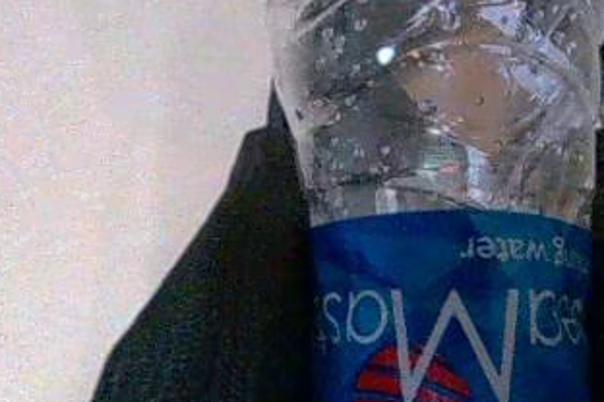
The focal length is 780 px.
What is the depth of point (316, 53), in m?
0.082
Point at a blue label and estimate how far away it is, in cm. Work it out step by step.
Pixel: (450, 314)
Edges: (316, 367), (587, 361)
Apparent size = √((587 - 316)² + (367 - 361)²) = 271 px
Physical size ≈ 2.4 cm
Depth = focal length · physical size / apparent size = 780 · 2.4 / 271 = 6.9 cm
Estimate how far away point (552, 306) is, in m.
0.066
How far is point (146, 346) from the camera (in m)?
0.061
